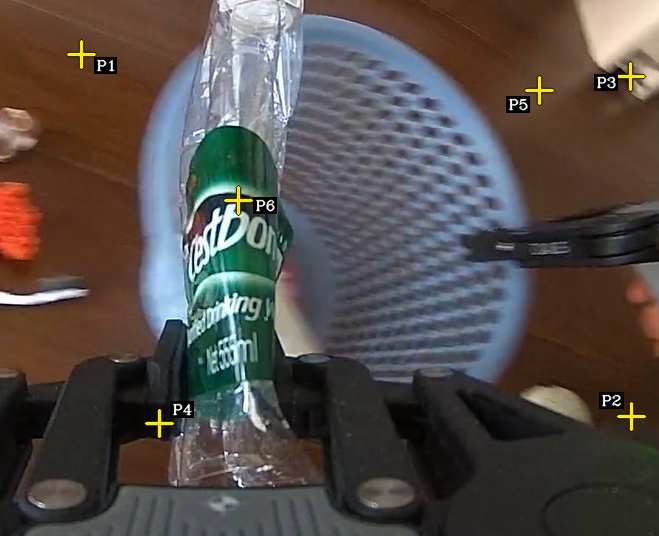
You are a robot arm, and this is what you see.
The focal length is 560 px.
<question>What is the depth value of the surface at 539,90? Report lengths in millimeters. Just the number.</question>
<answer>791</answer>
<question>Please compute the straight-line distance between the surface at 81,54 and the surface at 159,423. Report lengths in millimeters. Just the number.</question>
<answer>458</answer>
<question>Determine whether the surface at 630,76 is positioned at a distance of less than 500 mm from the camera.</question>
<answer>no</answer>
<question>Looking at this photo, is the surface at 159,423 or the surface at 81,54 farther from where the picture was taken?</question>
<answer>surface at 81,54</answer>
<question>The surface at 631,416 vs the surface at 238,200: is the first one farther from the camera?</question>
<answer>yes</answer>
